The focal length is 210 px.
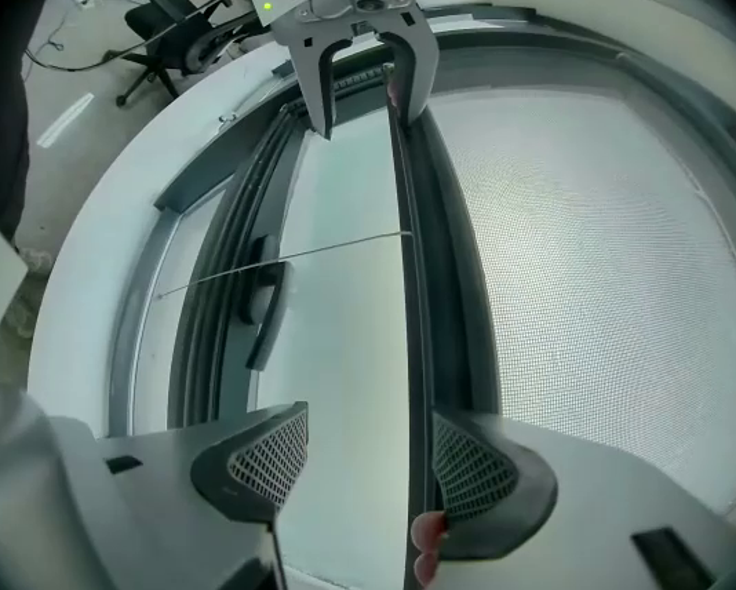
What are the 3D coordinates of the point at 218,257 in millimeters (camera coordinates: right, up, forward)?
(-185, 48, 224)

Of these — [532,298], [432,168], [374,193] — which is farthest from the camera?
[374,193]

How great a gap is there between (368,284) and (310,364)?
0.105 metres

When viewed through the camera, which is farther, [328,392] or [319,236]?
[319,236]

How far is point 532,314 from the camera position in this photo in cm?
15.3

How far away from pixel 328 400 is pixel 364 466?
0.072 m

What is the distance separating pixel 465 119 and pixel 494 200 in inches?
7.46

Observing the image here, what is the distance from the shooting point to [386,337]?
0.629ft

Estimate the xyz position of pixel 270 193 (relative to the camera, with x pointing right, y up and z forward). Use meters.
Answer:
(-0.150, 0.159, 0.291)

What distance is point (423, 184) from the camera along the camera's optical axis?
0.400 feet

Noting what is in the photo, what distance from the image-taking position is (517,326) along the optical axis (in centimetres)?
15.5

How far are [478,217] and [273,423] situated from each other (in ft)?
0.795

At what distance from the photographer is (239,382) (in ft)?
0.671

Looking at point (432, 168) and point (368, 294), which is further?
point (368, 294)

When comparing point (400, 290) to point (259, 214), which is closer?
point (400, 290)

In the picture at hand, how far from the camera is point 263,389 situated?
219mm

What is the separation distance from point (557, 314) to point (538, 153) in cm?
21.8

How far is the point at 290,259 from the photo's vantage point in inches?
10.69

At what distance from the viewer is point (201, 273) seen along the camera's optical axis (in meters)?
0.223

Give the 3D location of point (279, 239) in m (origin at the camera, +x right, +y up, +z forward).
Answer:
(-0.132, 0.084, 0.291)

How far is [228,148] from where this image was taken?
0.443 metres

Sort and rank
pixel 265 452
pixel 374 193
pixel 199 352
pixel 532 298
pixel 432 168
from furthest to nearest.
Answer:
pixel 374 193
pixel 199 352
pixel 532 298
pixel 432 168
pixel 265 452

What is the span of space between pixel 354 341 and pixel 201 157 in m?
0.683
